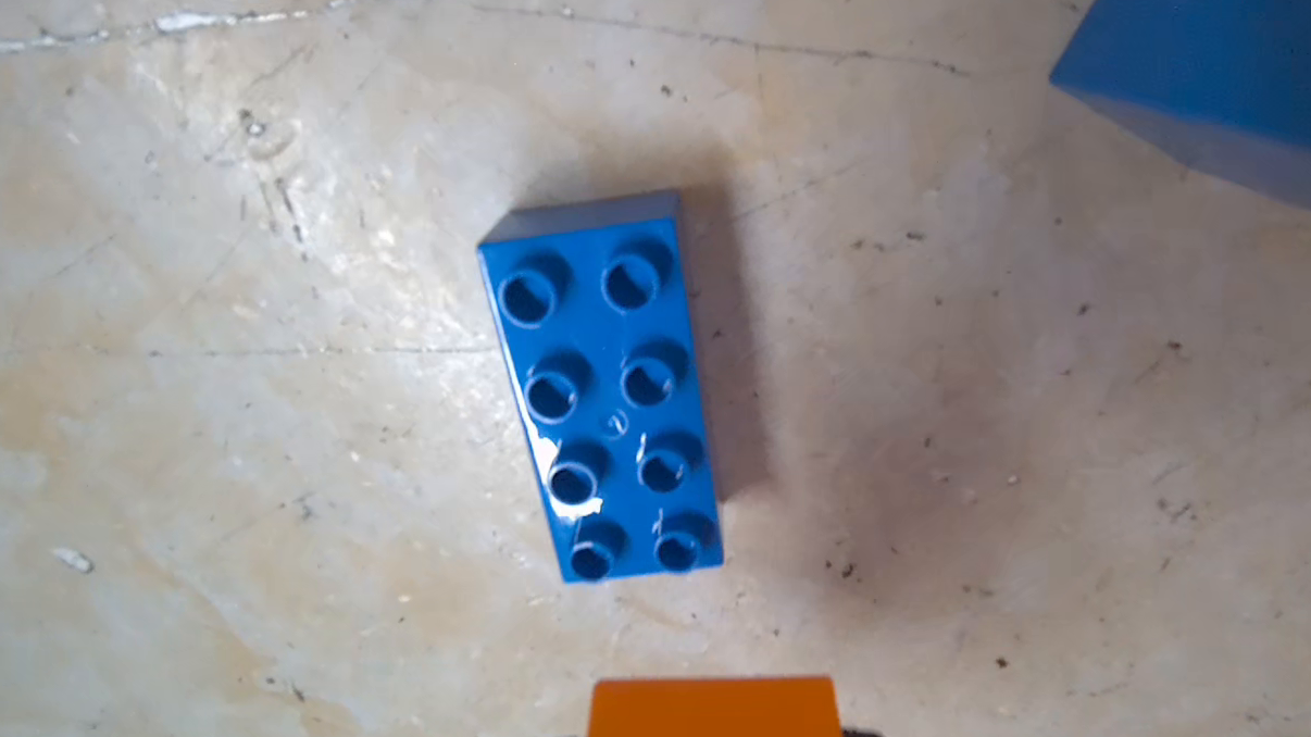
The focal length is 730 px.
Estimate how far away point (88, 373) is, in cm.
14.5
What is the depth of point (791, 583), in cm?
16.6
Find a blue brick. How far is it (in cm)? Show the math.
Location: (581, 265)
Edges: (517, 402), (697, 378)
Span in the image = √((697 − 517)² + (402 − 378)²) = 182 px
Physical span ≈ 3.0 cm
Distance from the camera = focal length × physical span / span in the image = 730 × 3.0 / 182 = 12.0 cm
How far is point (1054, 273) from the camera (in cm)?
13.7
